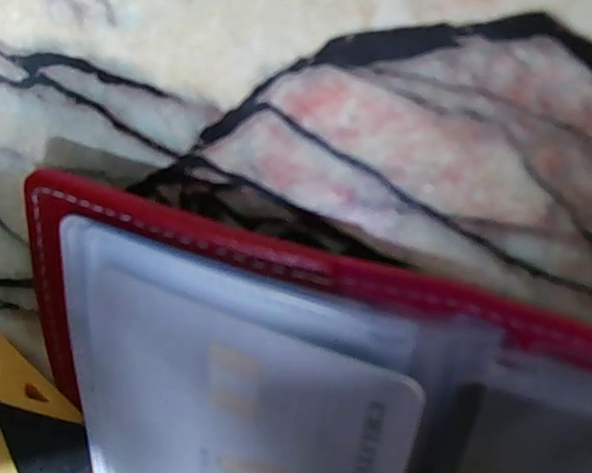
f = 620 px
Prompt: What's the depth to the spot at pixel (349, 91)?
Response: about 3.1 inches

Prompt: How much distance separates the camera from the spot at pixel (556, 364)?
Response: about 2.8 inches

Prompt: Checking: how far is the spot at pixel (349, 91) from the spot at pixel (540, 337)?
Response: about 1.6 inches

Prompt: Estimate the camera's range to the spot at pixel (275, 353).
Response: about 3.3 inches

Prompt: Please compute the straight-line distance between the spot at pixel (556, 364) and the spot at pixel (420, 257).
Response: about 0.9 inches

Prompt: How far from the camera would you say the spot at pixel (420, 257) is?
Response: about 3.2 inches

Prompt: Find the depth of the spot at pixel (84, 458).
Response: about 4.8 inches

